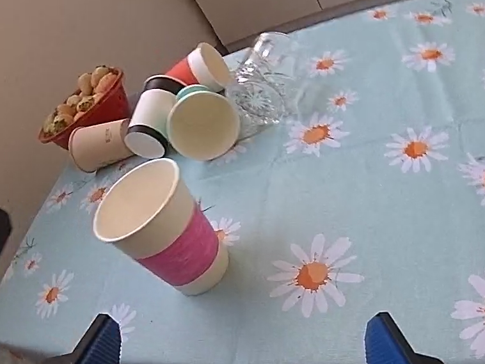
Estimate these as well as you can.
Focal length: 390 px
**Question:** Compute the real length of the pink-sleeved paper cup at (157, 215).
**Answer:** 10.4 centimeters.

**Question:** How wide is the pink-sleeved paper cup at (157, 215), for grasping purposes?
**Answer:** 5.9 centimeters.

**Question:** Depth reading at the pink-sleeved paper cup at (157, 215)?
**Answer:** 24.1 centimeters.

